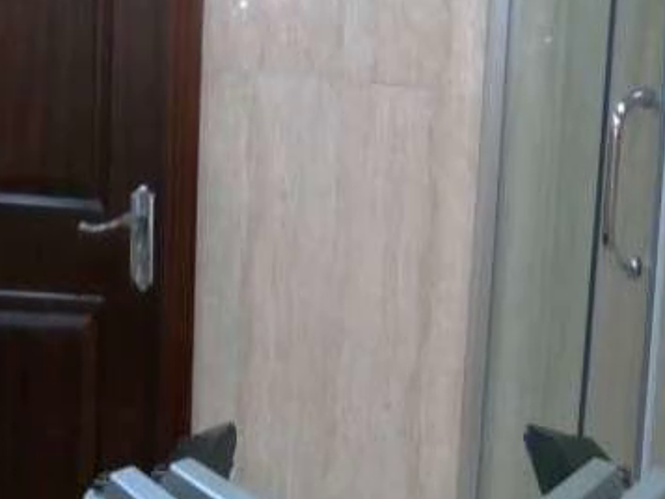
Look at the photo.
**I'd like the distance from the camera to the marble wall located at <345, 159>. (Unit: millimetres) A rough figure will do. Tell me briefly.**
It's roughly 1118mm from the lens.

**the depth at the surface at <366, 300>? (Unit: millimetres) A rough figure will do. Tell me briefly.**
That's 1138mm.

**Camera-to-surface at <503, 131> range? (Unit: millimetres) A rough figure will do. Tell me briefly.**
The camera is 1096mm from the surface at <503, 131>.

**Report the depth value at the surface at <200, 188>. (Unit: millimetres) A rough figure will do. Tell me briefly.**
That's 1101mm.

